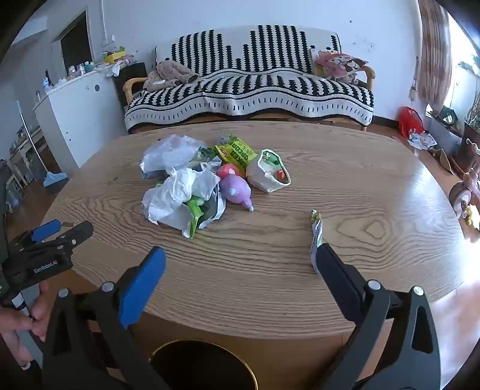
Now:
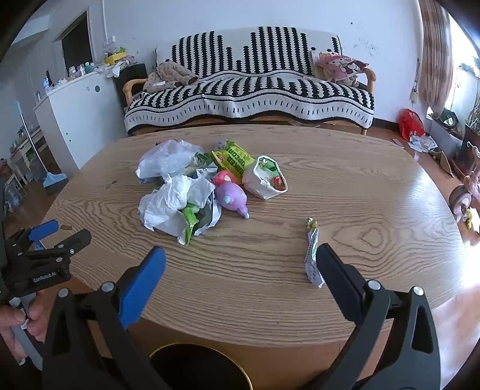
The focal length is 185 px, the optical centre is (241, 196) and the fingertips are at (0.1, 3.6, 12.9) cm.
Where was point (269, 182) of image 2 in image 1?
[272, 176]
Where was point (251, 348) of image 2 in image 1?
[258, 340]
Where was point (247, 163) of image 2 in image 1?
[250, 157]
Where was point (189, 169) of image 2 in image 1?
[193, 163]
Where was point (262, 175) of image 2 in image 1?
[266, 168]
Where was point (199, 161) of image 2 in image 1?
[202, 156]
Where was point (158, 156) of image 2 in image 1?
[162, 150]
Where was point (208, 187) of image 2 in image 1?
[212, 179]
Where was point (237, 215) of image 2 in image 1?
[241, 208]
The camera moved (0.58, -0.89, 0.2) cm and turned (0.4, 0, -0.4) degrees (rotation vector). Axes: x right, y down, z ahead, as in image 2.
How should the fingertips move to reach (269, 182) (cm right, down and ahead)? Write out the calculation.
Same point in image 1: (272, 176)
Lens distortion: small
Corrected for the turn = (272, 176) rotated by (-0.4, 0, 0.4) degrees = (272, 178)
Disparity in y = 178 - 182 = -4 px, too small to triangulate
Depth ≈ 28.8 cm
Right of the camera = (x - centre x) · depth / focal length = (269 - 241) · 28.8 / 185 = 4.4 cm
Down from the camera = (y - centre y) · depth / focal length = (182 - 196) · 28.8 / 185 = -2.2 cm
Offset = (right, down, depth) - fingertips = (4.4, -2.2, 28.8) - (0.1, 3.6, 12.9) = (4.3, -5.8, 15.9) cm
Between the fingers? no
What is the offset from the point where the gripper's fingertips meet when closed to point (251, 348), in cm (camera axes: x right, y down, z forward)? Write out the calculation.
Same point in image 1: (258, 340)
Lens distortion: too large to triangulate
Depth ≈ 15.3 cm
Right of the camera ≈ 1.2 cm
Down from the camera ≈ 16.9 cm
Offset = (right, down, depth) - fingertips = (1.2, 16.9, 15.3) - (0.1, 3.6, 12.9) = (1.1, 13.3, 2.4) cm
Between the fingers? no
